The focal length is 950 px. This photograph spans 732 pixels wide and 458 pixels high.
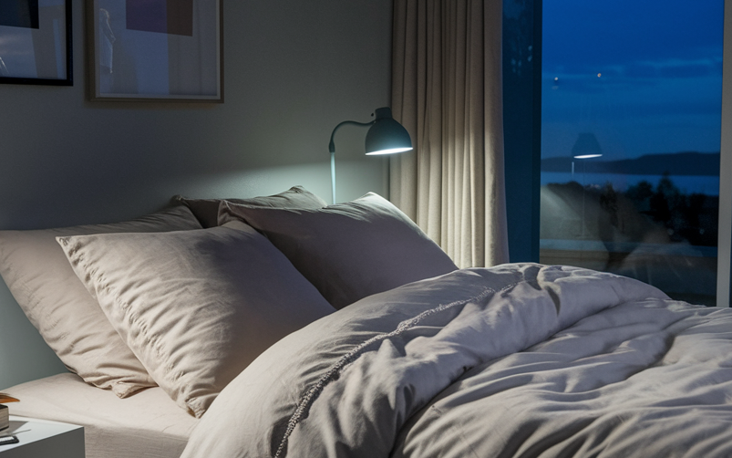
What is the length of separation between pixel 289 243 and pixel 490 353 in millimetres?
892

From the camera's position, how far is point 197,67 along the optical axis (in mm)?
3112

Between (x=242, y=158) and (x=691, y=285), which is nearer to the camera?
(x=242, y=158)

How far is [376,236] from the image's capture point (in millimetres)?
2878

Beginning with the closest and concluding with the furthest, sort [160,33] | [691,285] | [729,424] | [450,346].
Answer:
[729,424]
[450,346]
[160,33]
[691,285]

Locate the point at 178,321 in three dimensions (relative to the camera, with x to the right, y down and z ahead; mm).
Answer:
(-414, 204, 2084)

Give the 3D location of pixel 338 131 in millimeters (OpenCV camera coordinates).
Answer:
(-115, -404, 3995)

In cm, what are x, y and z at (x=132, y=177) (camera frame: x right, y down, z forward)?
(-70, -15, 285)

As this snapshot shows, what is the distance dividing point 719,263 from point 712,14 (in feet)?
3.81

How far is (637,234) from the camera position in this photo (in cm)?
474

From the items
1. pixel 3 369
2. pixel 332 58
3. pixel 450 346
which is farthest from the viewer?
pixel 332 58

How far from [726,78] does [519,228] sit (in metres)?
1.12

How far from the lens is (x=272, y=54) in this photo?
3525 mm

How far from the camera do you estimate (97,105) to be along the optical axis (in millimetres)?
2733

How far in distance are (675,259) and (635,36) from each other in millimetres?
1108

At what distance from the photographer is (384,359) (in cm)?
178

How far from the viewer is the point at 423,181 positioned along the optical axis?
174 inches

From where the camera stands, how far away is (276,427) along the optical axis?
168 centimetres

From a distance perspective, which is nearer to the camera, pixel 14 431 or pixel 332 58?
pixel 14 431

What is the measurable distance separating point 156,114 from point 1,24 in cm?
63

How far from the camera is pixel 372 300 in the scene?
212 cm

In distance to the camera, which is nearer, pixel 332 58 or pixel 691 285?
pixel 332 58

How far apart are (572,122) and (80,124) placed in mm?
2784
